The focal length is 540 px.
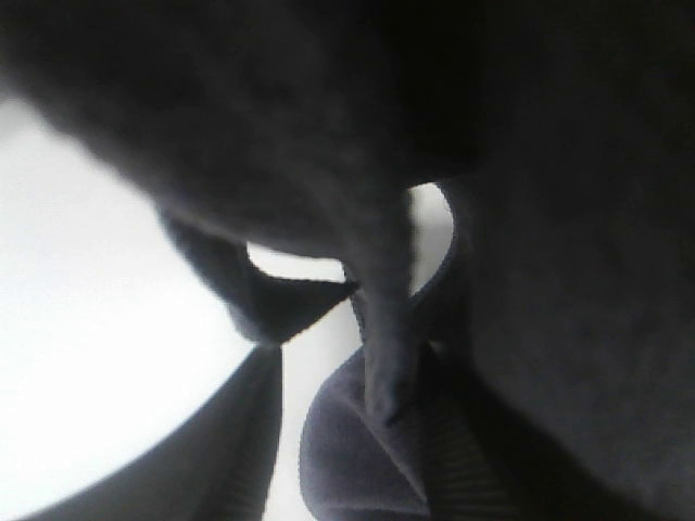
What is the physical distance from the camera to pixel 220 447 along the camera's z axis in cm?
7.7

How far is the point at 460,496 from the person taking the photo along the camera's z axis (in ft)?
0.286

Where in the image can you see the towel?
(510, 217)

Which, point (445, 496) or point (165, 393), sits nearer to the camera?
point (445, 496)

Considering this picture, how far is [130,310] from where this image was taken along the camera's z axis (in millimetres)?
203

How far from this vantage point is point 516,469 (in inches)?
2.81

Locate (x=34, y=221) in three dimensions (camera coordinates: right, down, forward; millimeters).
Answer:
(-124, -8, 217)

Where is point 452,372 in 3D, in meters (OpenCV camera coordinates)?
(0.020, 0.024, 0.102)

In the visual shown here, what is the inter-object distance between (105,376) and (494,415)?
157mm

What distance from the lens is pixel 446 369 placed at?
0.103 m

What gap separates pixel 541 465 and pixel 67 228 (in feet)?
0.653

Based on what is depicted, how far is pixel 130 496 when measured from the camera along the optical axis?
6.4cm

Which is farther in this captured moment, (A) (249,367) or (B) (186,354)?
(B) (186,354)

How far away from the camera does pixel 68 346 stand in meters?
0.199

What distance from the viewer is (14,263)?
0.692ft

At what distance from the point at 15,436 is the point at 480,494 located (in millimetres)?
177

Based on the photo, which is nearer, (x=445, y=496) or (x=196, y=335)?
(x=445, y=496)

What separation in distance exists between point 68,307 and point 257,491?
0.139m
